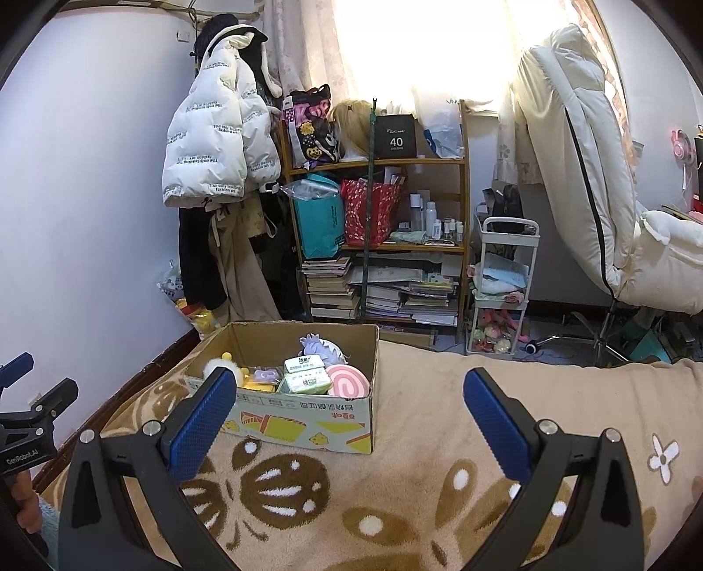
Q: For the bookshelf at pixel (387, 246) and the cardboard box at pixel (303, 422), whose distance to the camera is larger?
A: the bookshelf
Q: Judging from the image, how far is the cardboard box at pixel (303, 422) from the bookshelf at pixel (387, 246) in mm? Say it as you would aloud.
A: eight hundred twenty-nine millimetres
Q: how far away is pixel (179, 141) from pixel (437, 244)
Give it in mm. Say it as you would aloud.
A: nine hundred eighty-six millimetres
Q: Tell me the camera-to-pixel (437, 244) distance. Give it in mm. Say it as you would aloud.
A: nine hundred seventy-six millimetres
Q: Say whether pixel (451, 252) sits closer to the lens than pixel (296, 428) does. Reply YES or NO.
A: NO
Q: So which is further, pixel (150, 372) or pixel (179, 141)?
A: pixel (150, 372)
